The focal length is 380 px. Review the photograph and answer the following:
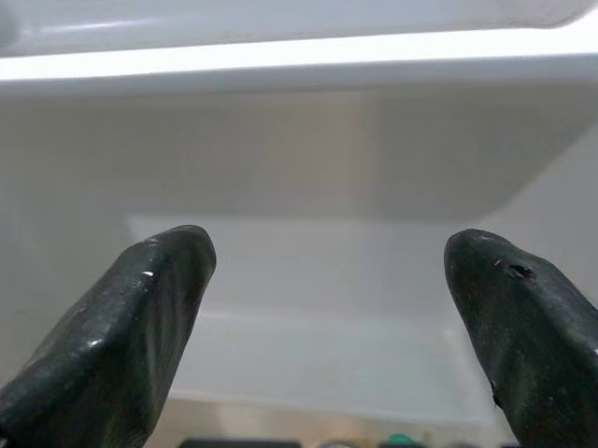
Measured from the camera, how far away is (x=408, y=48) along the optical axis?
0.114 m

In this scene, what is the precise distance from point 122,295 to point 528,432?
0.250ft

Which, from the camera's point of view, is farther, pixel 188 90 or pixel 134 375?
pixel 188 90

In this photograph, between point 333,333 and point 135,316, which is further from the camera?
point 333,333

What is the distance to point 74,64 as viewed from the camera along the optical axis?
0.137 m

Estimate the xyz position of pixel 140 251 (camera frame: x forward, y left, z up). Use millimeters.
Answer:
(73, 32, -5)

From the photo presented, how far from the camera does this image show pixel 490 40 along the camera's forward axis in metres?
0.110

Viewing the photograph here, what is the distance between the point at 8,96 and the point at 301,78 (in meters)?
0.118

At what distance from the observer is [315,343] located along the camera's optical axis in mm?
296

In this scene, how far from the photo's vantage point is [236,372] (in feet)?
0.943

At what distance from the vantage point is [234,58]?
0.125 meters

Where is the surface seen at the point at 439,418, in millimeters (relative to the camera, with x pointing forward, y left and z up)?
(249, -91, -129)

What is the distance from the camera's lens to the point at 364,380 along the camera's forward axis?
0.271 m

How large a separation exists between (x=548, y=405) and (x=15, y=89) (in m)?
0.191

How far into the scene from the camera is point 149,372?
0.216 ft

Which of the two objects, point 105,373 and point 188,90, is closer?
point 105,373

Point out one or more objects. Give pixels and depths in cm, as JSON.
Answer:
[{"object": "white door shelf", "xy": [308, 76], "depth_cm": 12.0}]

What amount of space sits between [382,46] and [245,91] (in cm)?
4.7
